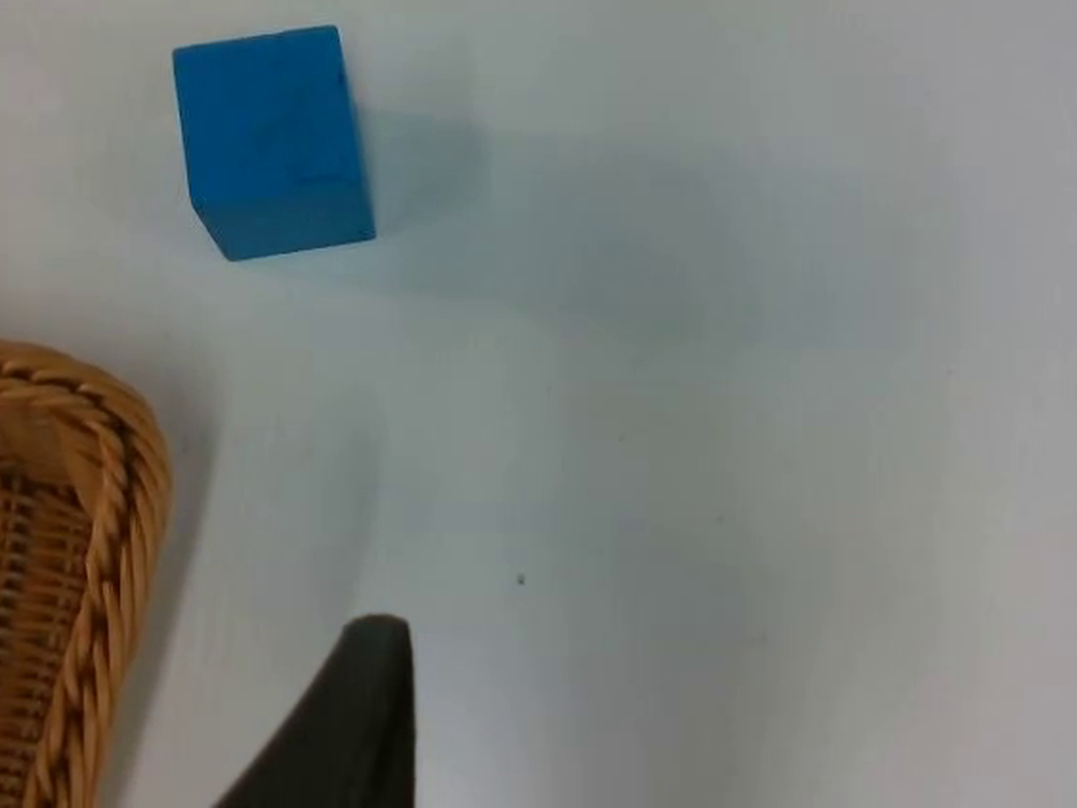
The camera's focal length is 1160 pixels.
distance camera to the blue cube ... 13.3 inches
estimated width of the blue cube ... 2.0 inches
